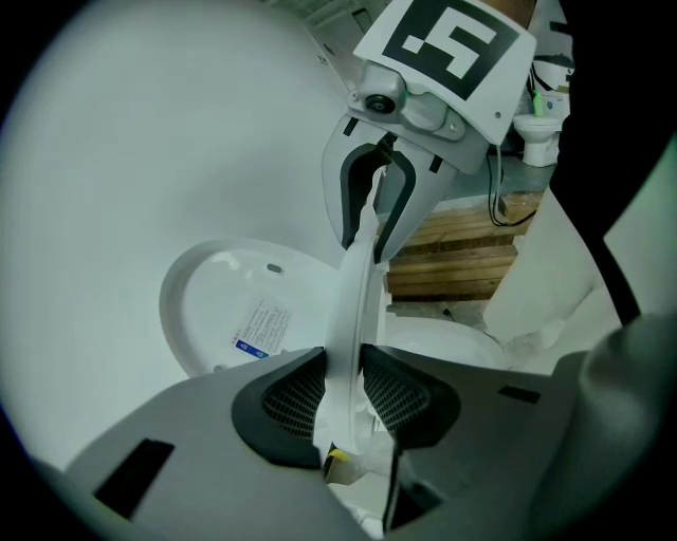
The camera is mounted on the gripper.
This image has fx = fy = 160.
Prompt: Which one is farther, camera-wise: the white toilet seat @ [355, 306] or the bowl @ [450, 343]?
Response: The bowl

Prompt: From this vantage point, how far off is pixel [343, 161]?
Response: 11 centimetres

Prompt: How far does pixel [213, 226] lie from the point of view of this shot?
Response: 33 centimetres

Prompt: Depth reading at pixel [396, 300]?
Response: 109 centimetres

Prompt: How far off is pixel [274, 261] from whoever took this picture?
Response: 40 centimetres

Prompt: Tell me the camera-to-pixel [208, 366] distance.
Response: 23 centimetres

